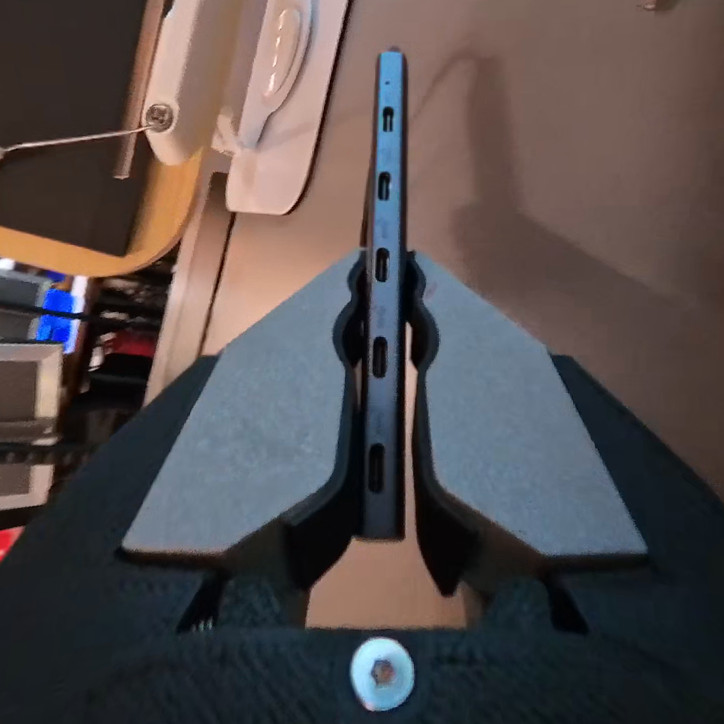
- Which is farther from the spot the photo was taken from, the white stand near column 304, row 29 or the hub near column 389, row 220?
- the white stand
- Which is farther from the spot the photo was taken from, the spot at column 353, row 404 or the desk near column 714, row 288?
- the desk near column 714, row 288
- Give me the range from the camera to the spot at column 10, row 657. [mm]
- about 60 mm
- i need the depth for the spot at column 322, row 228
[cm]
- about 28.6 cm
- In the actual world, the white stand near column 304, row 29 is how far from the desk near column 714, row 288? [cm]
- about 31.7 cm
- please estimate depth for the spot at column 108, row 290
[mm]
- about 2896 mm
